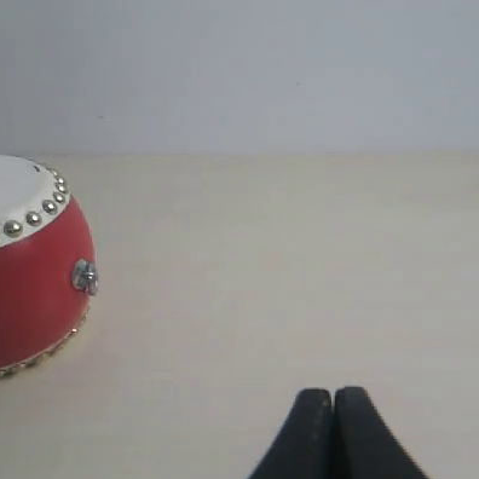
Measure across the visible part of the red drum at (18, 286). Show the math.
Actual span ~ 13.2 cm
Opposite edges: (18, 157), (18, 368)
Apparent span = 368 - 157 = 211 px
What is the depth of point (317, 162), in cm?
65.4
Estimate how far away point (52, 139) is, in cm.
62.2
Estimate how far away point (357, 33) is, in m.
0.597
